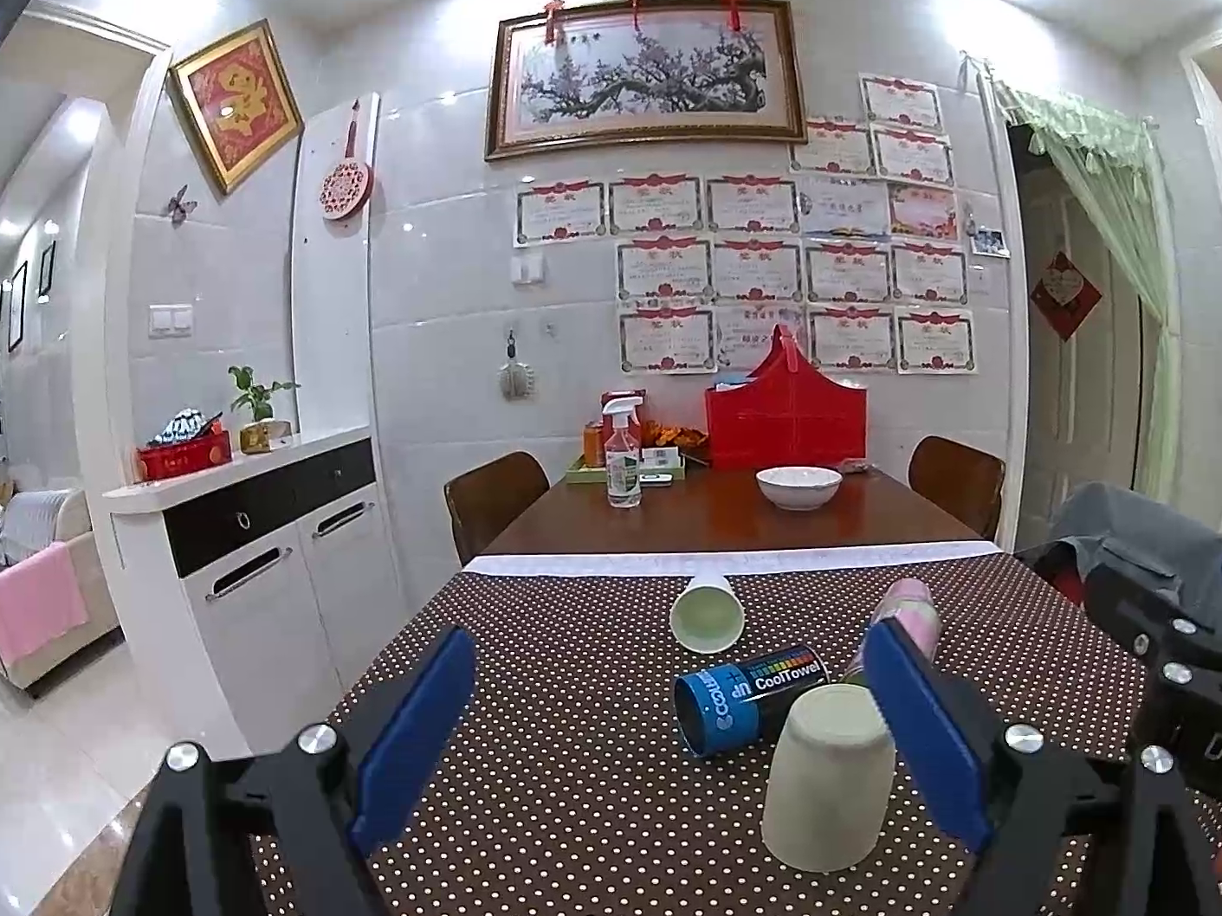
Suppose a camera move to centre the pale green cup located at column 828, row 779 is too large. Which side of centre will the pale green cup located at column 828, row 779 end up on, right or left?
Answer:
Left.
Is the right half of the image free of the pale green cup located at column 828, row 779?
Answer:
No.
